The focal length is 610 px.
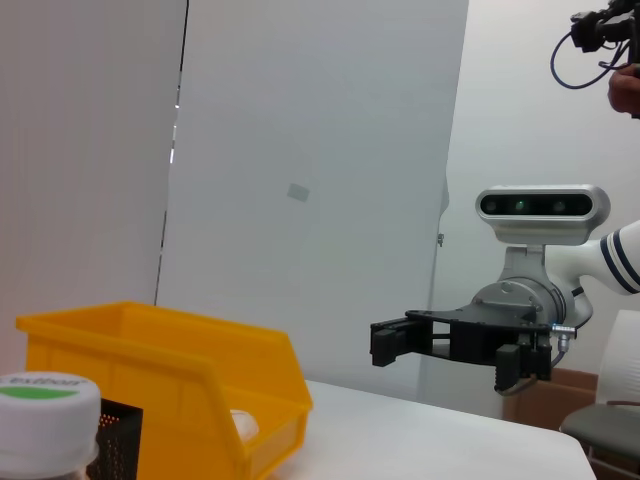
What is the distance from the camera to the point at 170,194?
90.5cm

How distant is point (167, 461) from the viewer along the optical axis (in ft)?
1.51

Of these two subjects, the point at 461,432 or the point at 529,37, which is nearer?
the point at 461,432

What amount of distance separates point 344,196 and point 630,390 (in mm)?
1634

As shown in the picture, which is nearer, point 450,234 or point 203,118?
point 203,118

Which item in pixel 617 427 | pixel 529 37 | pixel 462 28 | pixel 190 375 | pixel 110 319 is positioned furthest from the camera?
pixel 529 37

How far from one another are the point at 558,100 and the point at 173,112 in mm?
2057

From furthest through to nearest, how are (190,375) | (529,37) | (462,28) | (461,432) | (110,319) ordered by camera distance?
(529,37)
(462,28)
(461,432)
(110,319)
(190,375)

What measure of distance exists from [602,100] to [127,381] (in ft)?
8.16

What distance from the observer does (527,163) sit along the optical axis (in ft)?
8.38

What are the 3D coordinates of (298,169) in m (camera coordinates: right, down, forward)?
(-0.021, -0.105, 0.865)

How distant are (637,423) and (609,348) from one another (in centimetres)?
27.7

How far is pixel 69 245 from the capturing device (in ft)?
2.31

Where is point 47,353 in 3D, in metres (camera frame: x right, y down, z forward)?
(-0.212, 0.088, 0.491)

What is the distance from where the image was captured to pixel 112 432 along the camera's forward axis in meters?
0.33

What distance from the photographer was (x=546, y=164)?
8.330ft

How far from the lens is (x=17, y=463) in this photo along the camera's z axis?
0.518ft

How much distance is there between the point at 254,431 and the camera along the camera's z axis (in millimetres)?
539

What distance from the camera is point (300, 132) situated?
33.93 inches

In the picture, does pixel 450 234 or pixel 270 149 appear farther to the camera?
pixel 450 234

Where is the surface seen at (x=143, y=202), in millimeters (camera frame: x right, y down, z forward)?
(-234, -56, 842)

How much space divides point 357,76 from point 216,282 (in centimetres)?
35.7

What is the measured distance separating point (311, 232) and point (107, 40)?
0.36 meters
